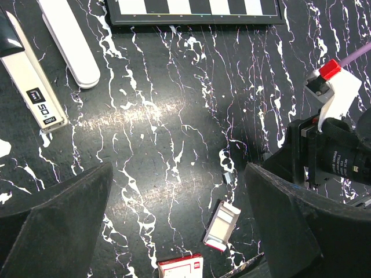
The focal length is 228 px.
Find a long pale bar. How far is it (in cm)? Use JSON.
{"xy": [70, 41], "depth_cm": 25.9}
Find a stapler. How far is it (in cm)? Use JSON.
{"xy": [36, 87], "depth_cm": 24.3}
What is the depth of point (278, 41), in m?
0.44
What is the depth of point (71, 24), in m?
0.26
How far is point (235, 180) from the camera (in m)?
0.39
